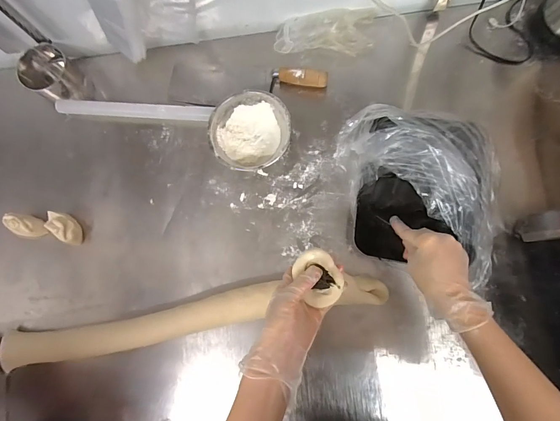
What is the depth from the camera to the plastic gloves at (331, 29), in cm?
63.4
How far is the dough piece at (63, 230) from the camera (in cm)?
61.5
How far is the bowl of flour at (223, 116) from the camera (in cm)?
60.3
